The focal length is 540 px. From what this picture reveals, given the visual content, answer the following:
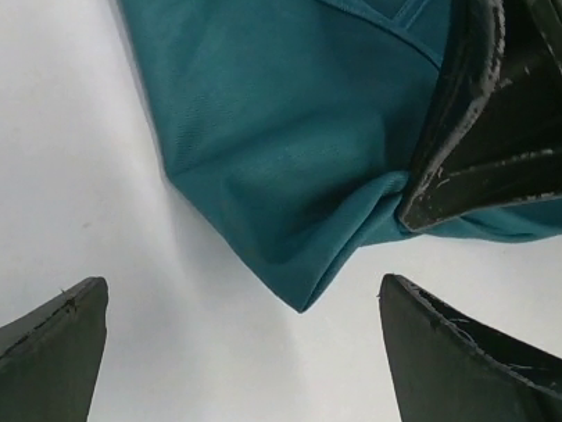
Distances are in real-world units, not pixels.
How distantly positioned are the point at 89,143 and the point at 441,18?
0.18 metres

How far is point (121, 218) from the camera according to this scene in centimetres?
21.3

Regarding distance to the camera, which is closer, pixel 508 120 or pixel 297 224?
pixel 508 120

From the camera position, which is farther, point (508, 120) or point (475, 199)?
point (475, 199)

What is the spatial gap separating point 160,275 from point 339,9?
0.474 ft

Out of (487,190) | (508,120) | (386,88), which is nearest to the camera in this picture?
(508,120)

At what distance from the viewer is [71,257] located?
0.669 ft

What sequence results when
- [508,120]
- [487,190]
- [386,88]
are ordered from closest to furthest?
[508,120] → [487,190] → [386,88]

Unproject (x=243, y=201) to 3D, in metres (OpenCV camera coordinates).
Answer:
(-0.015, -0.004, 0.217)

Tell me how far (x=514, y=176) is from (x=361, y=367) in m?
0.10

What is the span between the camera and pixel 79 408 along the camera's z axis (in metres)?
0.12

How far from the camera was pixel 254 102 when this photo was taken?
23.5cm

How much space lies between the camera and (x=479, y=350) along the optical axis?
0.09m

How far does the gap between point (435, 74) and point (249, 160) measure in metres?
0.10

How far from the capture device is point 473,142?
20.3 centimetres

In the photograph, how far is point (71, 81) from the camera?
0.693 ft

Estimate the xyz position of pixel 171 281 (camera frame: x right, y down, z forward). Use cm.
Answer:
(-4.4, 2.8, 21.7)

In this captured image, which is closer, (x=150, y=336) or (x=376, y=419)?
(x=150, y=336)

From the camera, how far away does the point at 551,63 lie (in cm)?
17.1

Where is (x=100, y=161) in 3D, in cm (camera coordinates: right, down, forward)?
(-7.2, -2.0, 21.2)

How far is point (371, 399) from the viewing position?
0.24 meters

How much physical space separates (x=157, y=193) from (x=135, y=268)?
3.2 centimetres

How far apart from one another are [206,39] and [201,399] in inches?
5.86
